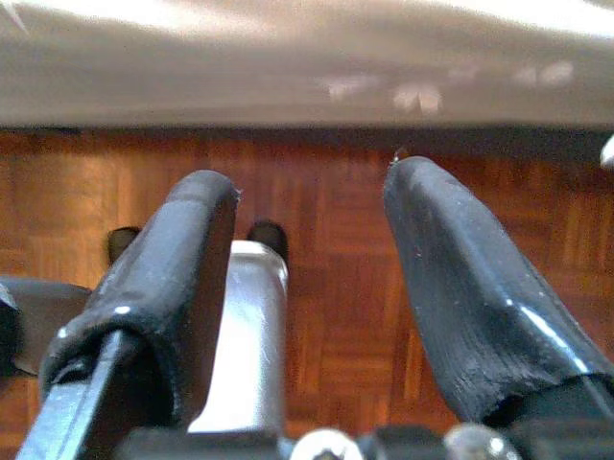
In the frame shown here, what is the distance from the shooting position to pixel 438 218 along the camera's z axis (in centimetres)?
6.9

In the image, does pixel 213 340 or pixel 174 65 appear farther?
pixel 174 65

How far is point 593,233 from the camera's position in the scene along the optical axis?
711mm

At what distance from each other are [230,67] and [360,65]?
8.2 centimetres

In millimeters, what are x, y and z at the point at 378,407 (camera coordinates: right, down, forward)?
(131, 343, 702)

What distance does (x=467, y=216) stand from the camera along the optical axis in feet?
0.220

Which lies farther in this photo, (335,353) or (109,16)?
(335,353)

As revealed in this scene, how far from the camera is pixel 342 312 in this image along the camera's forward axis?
67.6 cm

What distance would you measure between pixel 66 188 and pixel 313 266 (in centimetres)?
42.9

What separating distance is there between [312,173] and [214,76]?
404 mm

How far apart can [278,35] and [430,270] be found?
0.196 metres

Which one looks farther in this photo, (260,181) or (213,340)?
(260,181)

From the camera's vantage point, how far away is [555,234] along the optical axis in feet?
2.309

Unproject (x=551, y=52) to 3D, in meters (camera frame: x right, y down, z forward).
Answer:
(0.151, -0.107, 0.232)

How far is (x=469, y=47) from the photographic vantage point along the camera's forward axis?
22.8cm

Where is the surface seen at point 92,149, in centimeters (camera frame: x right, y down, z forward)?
(-35.1, -12.1, 60.9)

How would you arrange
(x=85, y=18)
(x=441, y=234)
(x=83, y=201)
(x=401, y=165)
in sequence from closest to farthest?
(x=441, y=234) → (x=401, y=165) → (x=85, y=18) → (x=83, y=201)

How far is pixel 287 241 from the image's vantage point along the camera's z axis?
653 millimetres

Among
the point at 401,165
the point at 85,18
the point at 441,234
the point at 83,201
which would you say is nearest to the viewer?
the point at 441,234

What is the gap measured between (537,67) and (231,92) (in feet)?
0.673

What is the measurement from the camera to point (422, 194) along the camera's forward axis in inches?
3.04

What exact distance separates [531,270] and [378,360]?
0.683 meters

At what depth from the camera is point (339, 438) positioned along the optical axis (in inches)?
2.09
